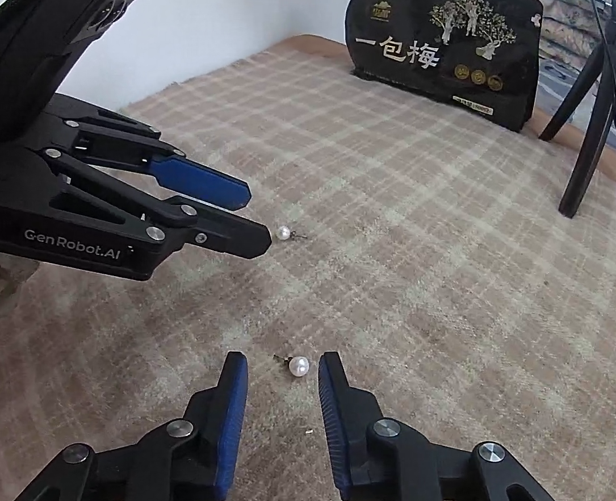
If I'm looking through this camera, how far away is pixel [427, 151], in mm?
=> About 272mm.
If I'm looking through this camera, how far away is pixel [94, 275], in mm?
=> About 193mm.
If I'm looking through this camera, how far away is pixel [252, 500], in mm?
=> About 108mm.
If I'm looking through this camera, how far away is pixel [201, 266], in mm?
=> About 195mm.
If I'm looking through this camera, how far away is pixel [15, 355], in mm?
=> About 153mm.
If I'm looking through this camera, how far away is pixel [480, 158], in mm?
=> About 268mm.
